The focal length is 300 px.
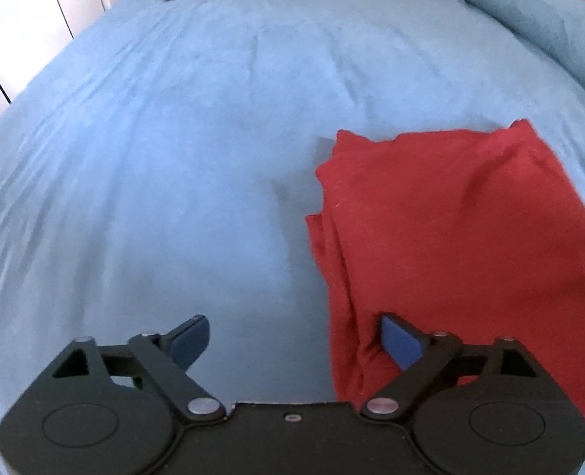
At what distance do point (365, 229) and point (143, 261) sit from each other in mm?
140

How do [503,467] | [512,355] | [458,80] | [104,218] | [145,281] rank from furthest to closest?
[458,80] → [104,218] → [145,281] → [512,355] → [503,467]

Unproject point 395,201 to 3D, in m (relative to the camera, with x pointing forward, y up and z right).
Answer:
(0.176, 0.022, 0.063)

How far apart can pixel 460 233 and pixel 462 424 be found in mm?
141

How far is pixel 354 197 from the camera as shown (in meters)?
0.18

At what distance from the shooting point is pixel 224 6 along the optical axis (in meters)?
0.49

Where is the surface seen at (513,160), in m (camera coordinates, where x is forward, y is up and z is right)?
(0.190, 0.064, 0.178)

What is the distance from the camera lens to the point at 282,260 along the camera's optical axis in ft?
0.56

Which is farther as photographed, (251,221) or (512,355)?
(251,221)

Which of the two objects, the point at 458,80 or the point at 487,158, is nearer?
the point at 487,158

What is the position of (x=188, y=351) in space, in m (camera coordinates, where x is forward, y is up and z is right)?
(0.111, -0.046, -0.042)

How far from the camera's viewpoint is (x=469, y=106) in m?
0.25

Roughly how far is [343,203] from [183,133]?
0.540 ft

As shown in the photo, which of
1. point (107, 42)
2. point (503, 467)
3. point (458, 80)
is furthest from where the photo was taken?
point (107, 42)

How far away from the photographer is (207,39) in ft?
1.25

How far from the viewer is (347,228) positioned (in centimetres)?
16.5

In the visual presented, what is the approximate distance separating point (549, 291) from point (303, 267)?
16.2 cm

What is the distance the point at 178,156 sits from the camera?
0.755 feet

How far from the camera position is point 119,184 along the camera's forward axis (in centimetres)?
22.1

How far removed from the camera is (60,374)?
0.07 meters

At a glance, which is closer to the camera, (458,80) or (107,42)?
(458,80)

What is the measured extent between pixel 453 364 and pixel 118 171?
0.27m

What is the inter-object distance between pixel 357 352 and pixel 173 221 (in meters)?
0.14
